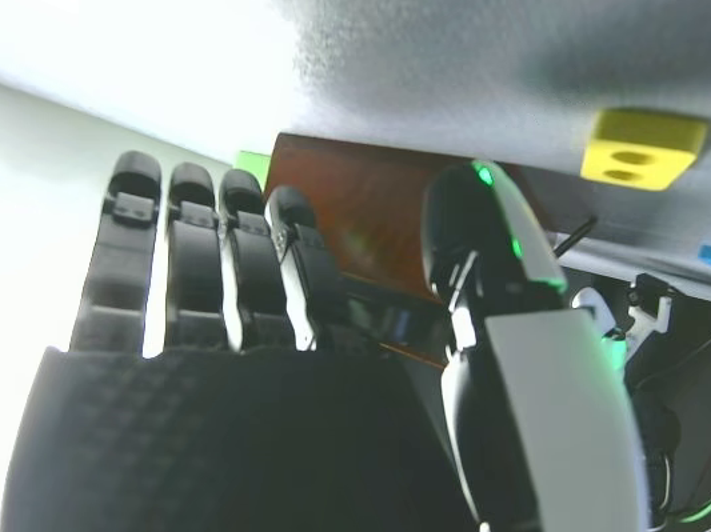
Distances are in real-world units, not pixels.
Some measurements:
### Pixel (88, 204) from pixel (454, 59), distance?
Around 36.6 centimeters, point to point.

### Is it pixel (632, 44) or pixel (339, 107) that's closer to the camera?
Pretty sure it's pixel (632, 44).

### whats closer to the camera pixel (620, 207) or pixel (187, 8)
That would be pixel (187, 8).

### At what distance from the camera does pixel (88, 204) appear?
About 36.5 centimeters.

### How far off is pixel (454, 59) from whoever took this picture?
Roughly 10.8 centimeters from the viewpoint.

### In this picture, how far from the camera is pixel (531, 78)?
Pixel (531, 78) sits about 10.6 centimeters away.

